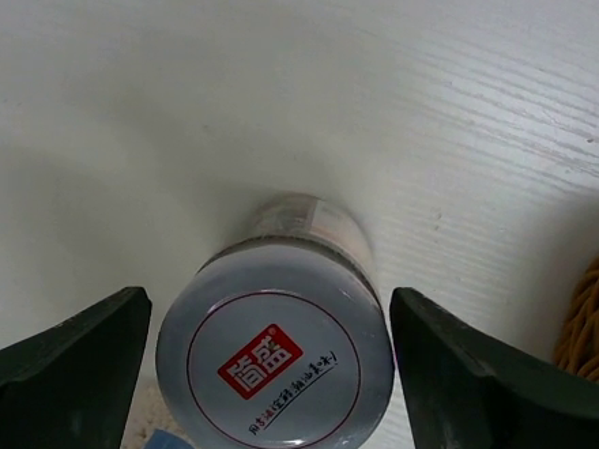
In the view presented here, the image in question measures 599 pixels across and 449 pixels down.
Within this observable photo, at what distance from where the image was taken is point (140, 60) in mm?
211

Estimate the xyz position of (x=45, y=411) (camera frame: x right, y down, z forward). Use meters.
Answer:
(-0.044, 0.032, 0.088)

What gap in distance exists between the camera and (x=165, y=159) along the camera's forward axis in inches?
8.61

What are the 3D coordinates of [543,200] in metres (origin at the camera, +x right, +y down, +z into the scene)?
(0.097, -0.009, 0.213)

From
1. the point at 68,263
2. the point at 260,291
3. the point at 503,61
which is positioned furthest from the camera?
the point at 68,263

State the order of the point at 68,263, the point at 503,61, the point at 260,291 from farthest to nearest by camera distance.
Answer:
1. the point at 68,263
2. the point at 503,61
3. the point at 260,291

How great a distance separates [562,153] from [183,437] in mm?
186

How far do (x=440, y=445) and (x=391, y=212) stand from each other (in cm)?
12.3

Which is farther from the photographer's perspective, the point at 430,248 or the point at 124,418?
the point at 430,248

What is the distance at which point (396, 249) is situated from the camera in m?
0.221

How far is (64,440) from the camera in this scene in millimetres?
95

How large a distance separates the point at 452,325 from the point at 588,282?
0.418 feet

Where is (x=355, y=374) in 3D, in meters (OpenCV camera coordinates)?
(0.014, 0.037, 0.131)

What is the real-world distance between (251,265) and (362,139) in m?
0.102

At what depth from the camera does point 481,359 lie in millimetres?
92

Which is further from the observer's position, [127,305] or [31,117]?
[31,117]

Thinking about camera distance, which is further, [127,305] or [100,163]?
[100,163]

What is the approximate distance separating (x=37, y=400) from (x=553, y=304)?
202 millimetres

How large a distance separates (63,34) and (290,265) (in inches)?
5.95

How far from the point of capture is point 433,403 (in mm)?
110

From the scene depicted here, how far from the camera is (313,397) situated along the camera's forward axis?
133mm

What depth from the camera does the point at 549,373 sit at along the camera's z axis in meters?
0.086

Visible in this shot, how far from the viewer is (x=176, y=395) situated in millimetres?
136
